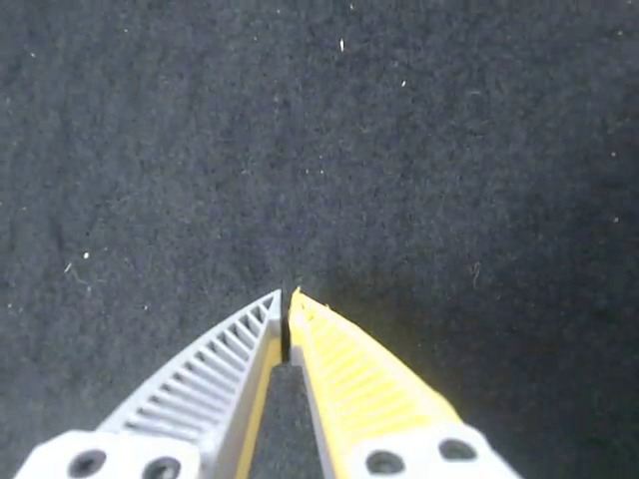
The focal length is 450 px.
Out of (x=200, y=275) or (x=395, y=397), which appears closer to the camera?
(x=395, y=397)

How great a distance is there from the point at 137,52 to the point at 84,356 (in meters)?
0.110

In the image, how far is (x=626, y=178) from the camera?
134 mm

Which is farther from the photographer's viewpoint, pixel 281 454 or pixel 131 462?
pixel 281 454

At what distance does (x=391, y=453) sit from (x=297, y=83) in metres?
0.121

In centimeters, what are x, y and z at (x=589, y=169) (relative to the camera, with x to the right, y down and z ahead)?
(8.4, -1.9, 13.6)

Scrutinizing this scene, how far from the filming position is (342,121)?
0.496 feet

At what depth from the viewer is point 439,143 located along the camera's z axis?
0.145m

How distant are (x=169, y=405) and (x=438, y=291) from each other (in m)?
0.085

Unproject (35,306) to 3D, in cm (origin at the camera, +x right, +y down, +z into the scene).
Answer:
(-9.7, 2.6, 16.1)

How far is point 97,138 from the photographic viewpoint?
0.166m

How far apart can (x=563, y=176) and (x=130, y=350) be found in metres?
0.148

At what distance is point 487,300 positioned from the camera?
13.6 cm

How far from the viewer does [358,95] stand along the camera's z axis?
0.496 ft

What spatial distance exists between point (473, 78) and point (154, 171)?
0.112 meters

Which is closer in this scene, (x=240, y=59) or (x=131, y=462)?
(x=131, y=462)

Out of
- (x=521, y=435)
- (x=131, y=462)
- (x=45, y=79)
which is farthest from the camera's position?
(x=45, y=79)

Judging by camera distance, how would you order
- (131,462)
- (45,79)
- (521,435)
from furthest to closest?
(45,79), (521,435), (131,462)

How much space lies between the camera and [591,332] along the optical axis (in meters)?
0.130

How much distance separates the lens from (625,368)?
12.7 centimetres

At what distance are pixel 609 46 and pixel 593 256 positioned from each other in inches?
2.59

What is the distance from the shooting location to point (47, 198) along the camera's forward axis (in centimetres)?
16.7

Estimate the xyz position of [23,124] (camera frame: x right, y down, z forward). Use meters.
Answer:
(-0.109, -0.042, 0.173)
